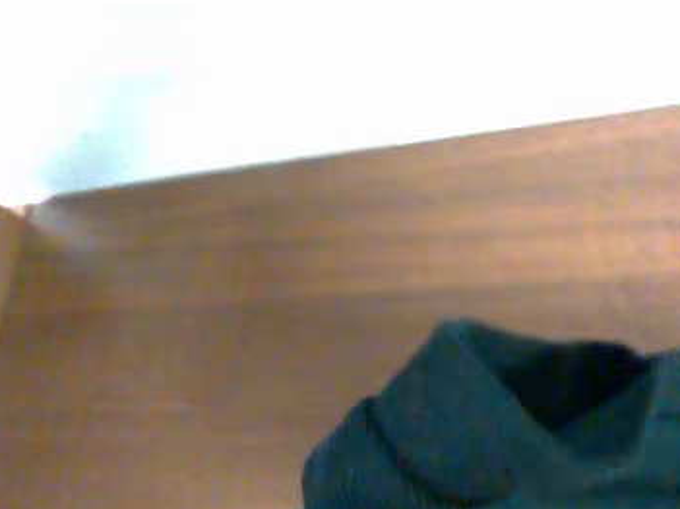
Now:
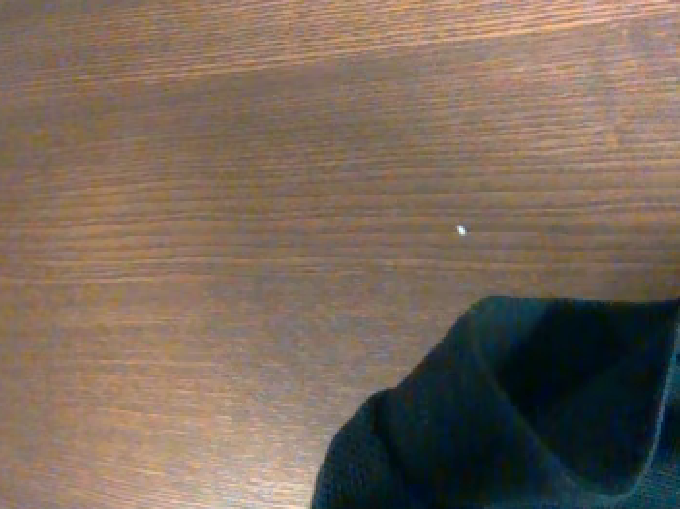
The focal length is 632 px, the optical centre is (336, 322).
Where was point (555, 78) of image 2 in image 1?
[574, 304]
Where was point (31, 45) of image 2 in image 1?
[242, 267]
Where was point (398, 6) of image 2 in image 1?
[479, 260]
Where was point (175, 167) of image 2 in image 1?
[331, 344]
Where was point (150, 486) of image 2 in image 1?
out of view
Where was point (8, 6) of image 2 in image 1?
[230, 244]
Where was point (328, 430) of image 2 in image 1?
out of view
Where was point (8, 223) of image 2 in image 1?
[210, 374]
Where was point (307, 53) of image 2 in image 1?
[422, 282]
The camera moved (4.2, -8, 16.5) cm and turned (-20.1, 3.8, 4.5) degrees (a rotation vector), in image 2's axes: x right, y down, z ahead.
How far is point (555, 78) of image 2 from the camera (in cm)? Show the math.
Same point in image 1: (574, 304)
Lens distortion: small
With the camera's turn undone = (574, 304) rotated by (20.1, -3.8, -4.5) degrees = (533, 55)
Disparity in y = 55 - 78 = -23 px
Pixels from centre = 55 - 322 = -267 px
Depth = (focal length · move down - pixels from centre · move ahead) / disparity = (632 · (-8) - (-267) · 16.5) / (-23) = (-5056 - (-4405.5)) / (-23) = -650.5 / (-23) = 28.3 cm
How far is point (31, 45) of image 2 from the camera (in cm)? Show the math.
Same point in image 1: (242, 267)
Lens distortion: small
With the camera's turn undone = (242, 267) rotated by (20.1, -3.8, -4.5) degrees = (173, 35)
Disparity in x = 173 - 31 = 142 px
Pixels from centre = 173 - 336 = -163 px
Depth = (focal length · move right - pixels from centre · move ahead) / disparity = (632 · 4.2 - (-163) · 16.5) / 142 = (2654.4 - (-2689.5)) / 142 = 5343.9 / 142 = 37.6 cm
